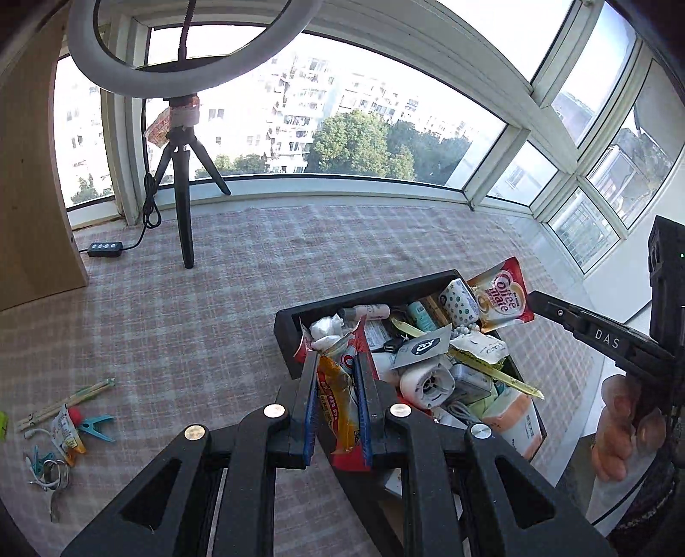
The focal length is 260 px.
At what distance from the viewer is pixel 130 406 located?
0.199 m

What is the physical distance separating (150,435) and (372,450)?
26.6 cm

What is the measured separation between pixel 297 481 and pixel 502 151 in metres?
0.872

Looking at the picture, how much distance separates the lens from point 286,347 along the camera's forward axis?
280 mm

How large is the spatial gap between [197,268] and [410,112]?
49.5cm

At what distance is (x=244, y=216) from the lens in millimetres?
405

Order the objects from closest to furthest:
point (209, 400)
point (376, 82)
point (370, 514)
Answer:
1. point (370, 514)
2. point (209, 400)
3. point (376, 82)

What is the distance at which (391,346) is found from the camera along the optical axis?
0.319m

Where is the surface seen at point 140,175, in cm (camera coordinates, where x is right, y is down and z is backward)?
(-30.4, -17.7, -29.1)

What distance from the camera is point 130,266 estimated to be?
0.287 metres

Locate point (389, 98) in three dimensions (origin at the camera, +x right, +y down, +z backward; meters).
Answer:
(0.097, -0.366, -0.397)

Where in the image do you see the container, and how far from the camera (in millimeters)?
[286, 328], 269 millimeters

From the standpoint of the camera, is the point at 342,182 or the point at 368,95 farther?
the point at 342,182

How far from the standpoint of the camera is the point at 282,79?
30.3cm

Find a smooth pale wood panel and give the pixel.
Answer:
[26, 193]

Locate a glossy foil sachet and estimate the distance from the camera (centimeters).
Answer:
[338, 399], 10.9 centimeters

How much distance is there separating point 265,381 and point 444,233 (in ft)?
1.655

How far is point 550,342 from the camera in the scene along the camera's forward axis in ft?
1.641

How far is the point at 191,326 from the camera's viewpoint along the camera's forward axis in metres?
0.279

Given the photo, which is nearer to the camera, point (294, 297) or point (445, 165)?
point (294, 297)
